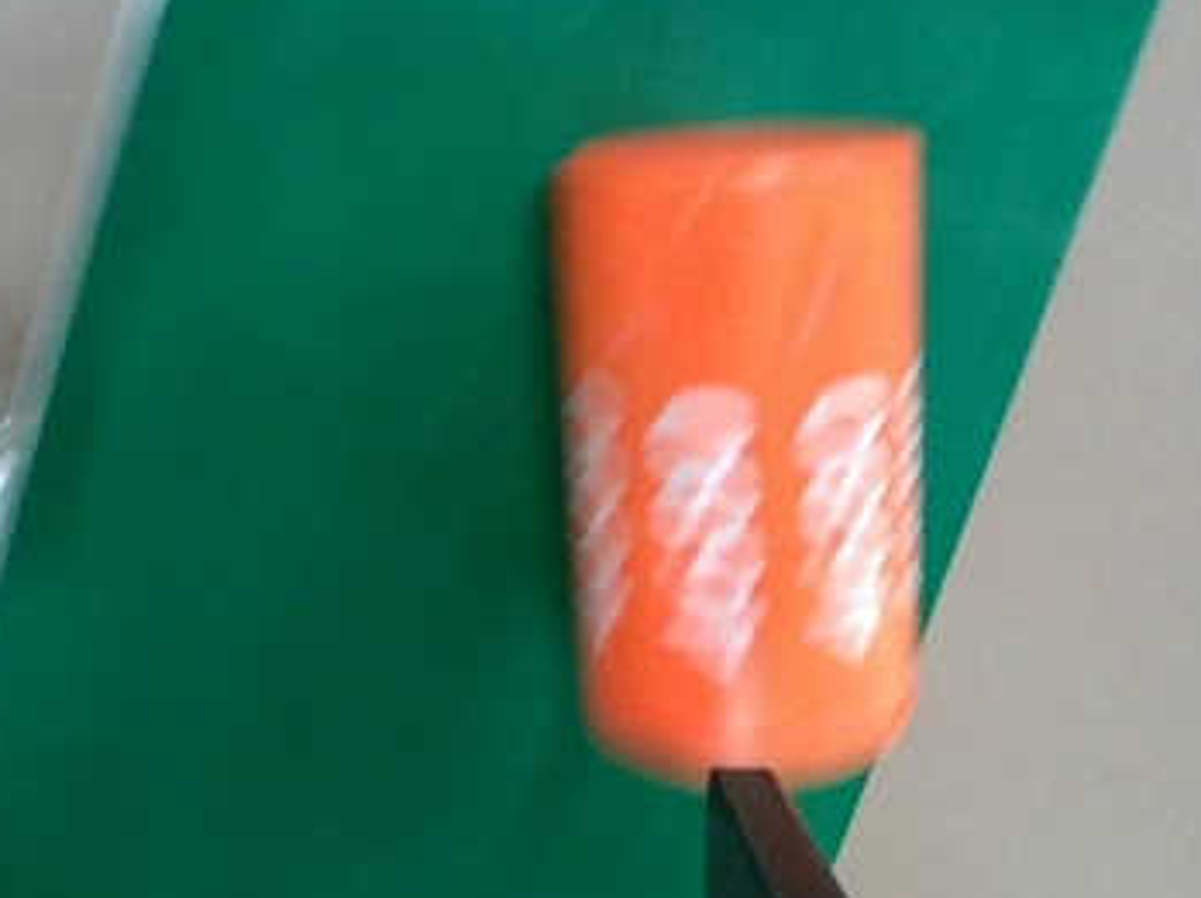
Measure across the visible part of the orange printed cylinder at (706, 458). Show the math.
Actual size ≈ 4.9 cm
Edge pixels: (565, 460), (923, 455)
Size in the image = √((923 - 565)² + (460 - 455)²) = 358 px
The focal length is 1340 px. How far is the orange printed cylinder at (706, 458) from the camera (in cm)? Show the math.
Depth = focal length × actual size / size in the image = 1340 × 4.9 / 358 = 18.3 cm
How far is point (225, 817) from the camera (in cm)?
19.7
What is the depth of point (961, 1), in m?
0.198
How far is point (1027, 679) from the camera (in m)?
0.319
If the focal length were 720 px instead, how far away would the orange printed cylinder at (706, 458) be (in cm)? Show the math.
Depth = focal length × actual size / size in the image = 720 × 4.9 / 358 = 9.9 cm
